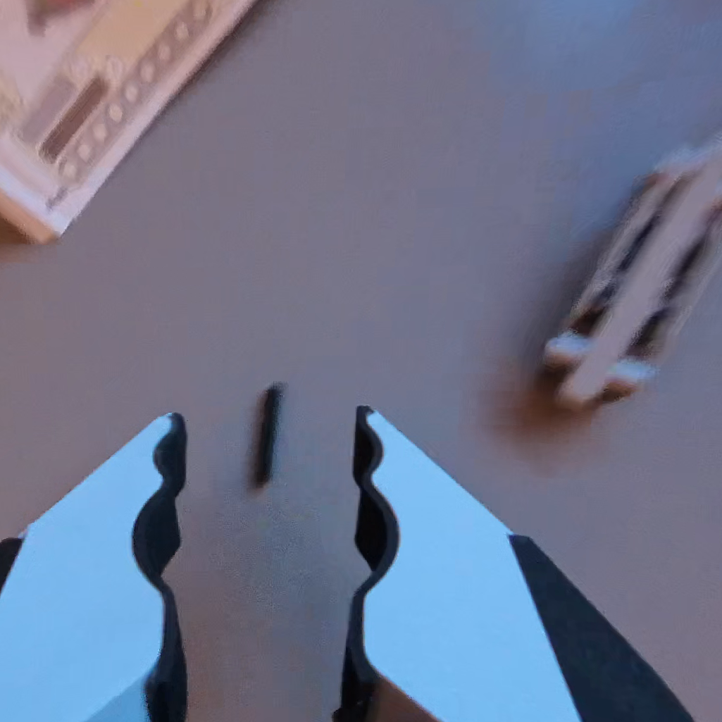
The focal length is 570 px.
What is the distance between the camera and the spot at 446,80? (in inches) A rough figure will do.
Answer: Around 8 inches.
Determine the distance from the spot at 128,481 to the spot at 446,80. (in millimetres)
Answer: My estimate is 163 millimetres.
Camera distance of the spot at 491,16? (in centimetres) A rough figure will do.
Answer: Roughly 21 centimetres from the viewpoint.
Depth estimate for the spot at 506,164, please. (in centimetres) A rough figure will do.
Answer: Roughly 20 centimetres from the viewpoint.
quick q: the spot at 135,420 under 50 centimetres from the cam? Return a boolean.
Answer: true
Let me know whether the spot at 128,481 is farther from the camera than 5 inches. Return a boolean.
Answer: false
